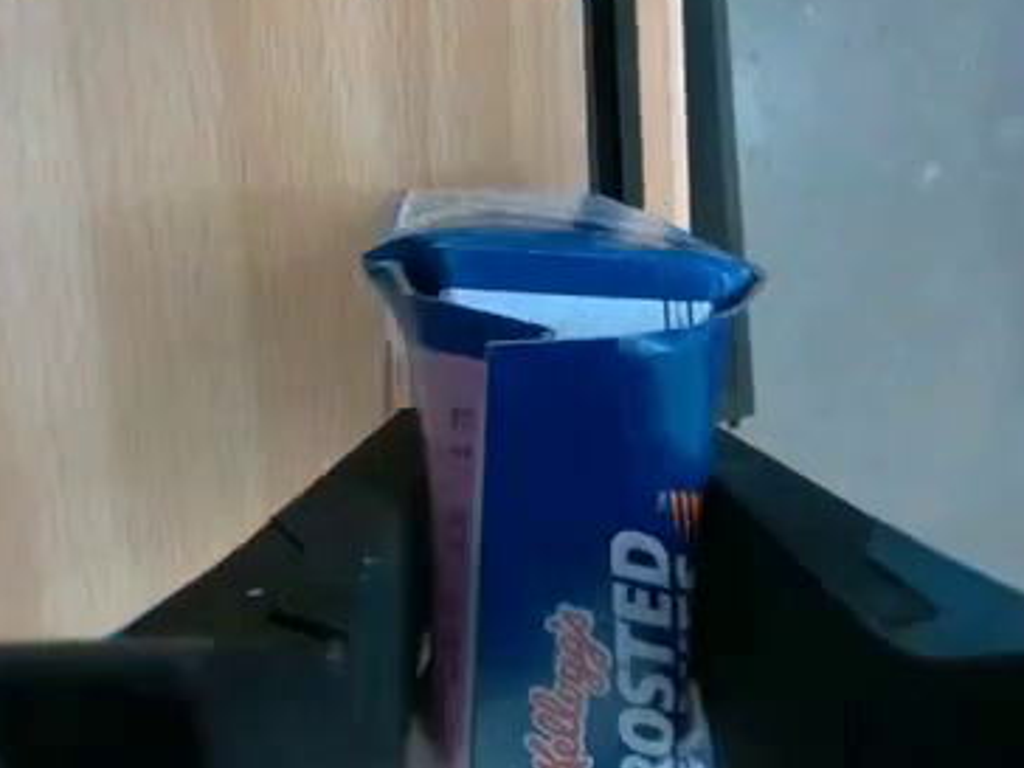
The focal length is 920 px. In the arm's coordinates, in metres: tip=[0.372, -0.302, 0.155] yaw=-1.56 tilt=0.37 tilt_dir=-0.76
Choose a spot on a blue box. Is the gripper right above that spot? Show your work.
Blue box: at (555, 535)
Spot straight below the gripper: (411, 343)
Error right in the image ~ -0.013 m, ignoring height (the point only appears right of the landing spot because of the viewpoint)
Error up in the image ~ 0.002 m
Image right, in the arm's axes = (cos(yaw), sin(yaw)) = (cos(-1.56), sin(-1.56)) = (0.011, -1.000)
Image up, in the arm's axes = (-sin(yaw), cos(yaw)) = (1.000, 0.011)
Move = error right * image right + error up * image up = -0.013 * (0.011, -1.000) + 0.002 * (1.000, 0.011) = (0.002, 0.013) m
Target = tip + move = (0.372, -0.302) + (0.002, 0.013) = (0.374, -0.289) m
Distance to move = sqrt(0.002**2 + 0.013**2) = 0.013 m
Lined up (within 0.02 m)? 0.013 < 0.02, so yes
